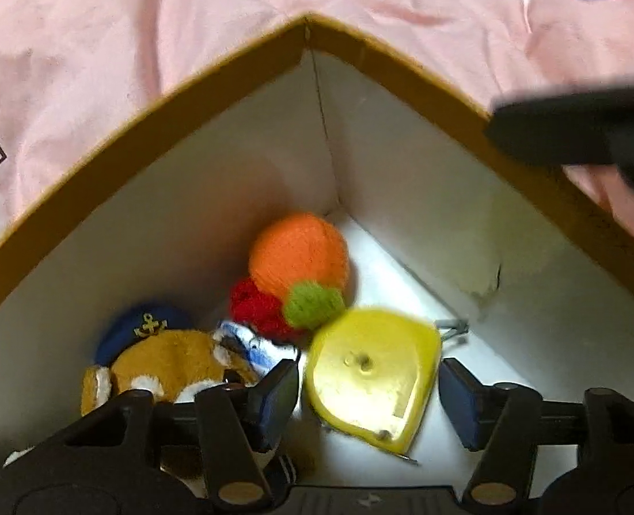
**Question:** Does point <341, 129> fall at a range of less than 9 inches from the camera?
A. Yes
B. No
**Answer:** A

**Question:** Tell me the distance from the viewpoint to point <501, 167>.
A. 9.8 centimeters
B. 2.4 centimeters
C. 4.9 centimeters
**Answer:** A

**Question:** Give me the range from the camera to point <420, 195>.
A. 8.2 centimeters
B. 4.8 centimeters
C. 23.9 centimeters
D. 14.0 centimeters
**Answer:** D

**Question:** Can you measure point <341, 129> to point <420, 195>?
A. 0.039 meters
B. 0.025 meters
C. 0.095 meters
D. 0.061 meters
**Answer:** A

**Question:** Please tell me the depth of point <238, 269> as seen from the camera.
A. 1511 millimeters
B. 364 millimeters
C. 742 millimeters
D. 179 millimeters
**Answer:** D

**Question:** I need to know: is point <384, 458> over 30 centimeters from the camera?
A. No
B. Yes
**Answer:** A

